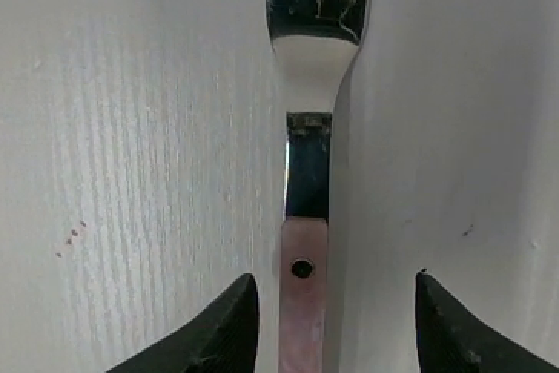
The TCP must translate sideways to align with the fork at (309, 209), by 0.2 in left.
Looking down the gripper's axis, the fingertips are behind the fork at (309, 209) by 0.5 in.
